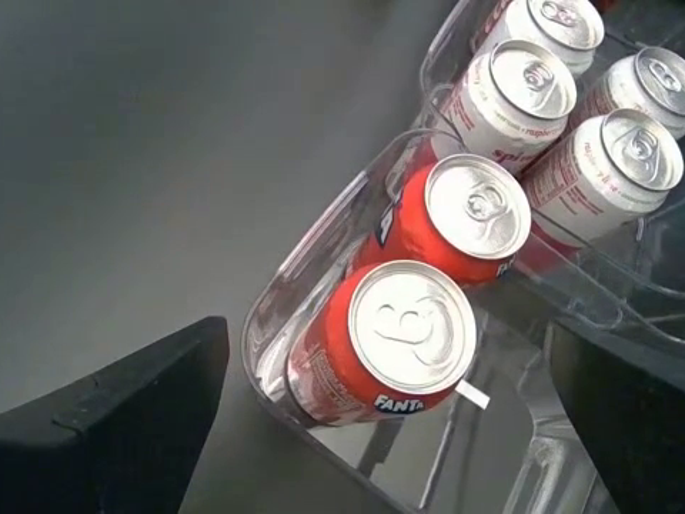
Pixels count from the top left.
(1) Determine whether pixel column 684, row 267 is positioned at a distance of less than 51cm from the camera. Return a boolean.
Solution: True
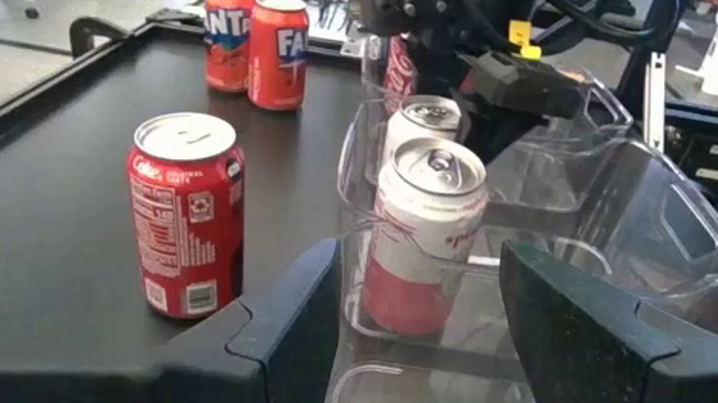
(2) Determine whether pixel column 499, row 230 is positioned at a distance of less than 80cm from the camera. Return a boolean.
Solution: True
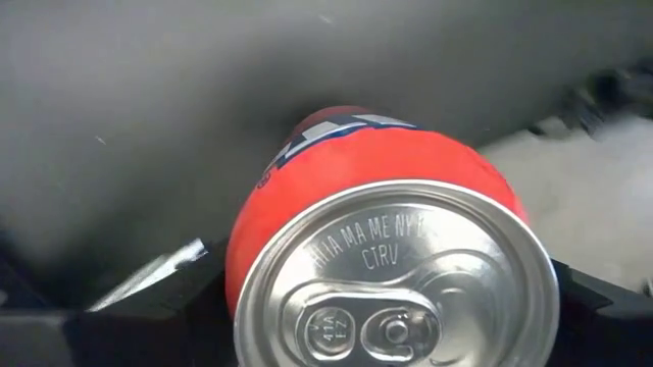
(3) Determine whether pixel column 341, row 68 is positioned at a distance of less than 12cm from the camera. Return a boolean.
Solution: False
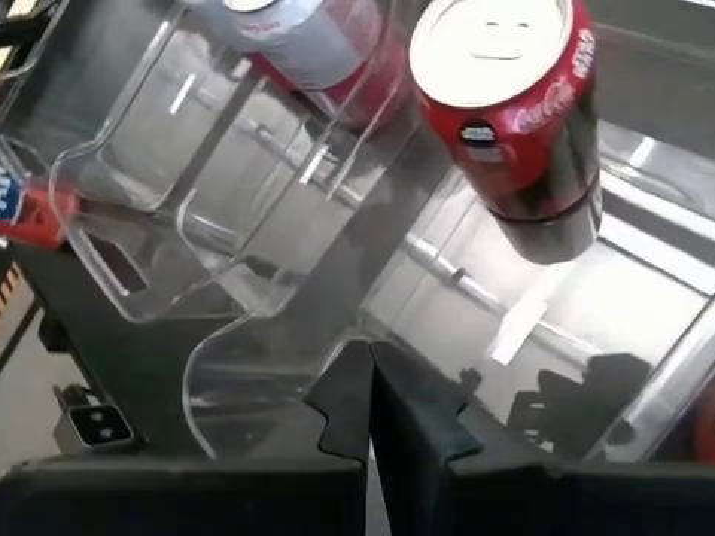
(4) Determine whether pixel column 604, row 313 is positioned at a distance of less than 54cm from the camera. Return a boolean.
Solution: True
